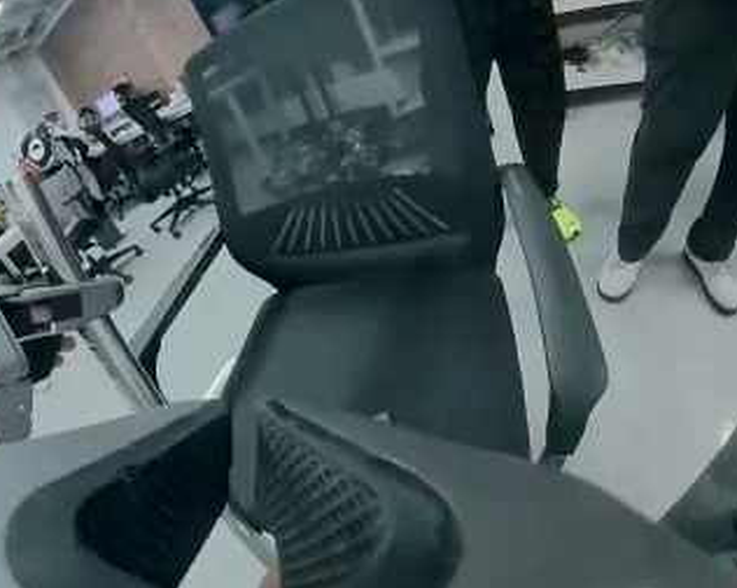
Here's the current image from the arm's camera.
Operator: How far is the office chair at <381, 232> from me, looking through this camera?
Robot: 0.629 meters
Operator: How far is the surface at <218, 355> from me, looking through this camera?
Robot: 1.430 meters
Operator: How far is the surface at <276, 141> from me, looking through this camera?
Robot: 0.574 meters
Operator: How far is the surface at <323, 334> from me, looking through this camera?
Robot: 0.665 meters
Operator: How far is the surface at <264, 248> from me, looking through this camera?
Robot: 0.660 meters
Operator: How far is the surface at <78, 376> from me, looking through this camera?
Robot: 1.638 meters
